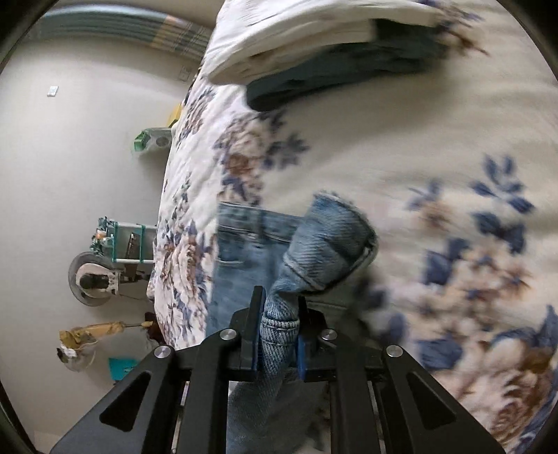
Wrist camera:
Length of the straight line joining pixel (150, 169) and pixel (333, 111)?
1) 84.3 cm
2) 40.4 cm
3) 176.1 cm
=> 3)
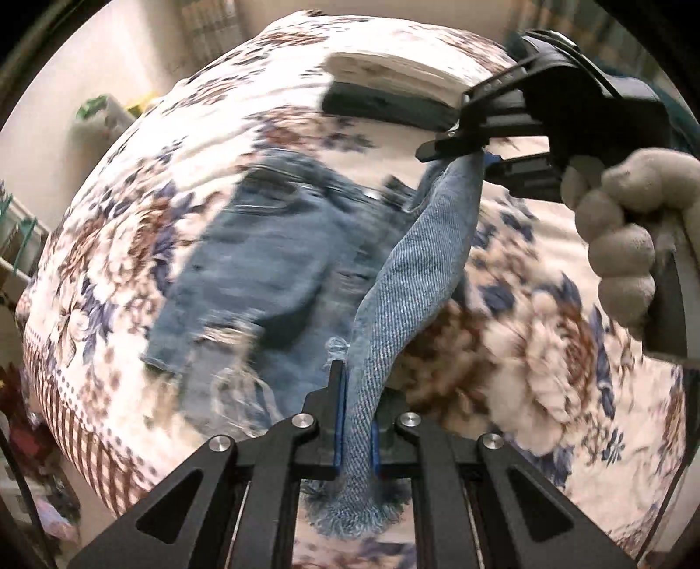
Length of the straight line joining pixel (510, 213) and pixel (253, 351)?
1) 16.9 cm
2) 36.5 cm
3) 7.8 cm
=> 2)
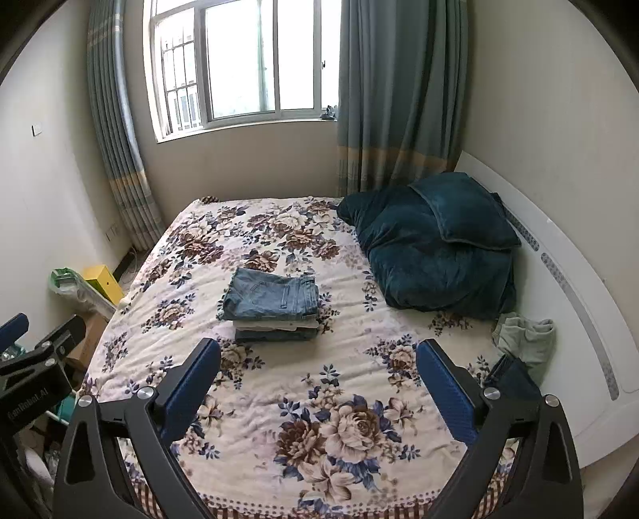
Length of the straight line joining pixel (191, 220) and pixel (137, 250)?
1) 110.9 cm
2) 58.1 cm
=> 1)
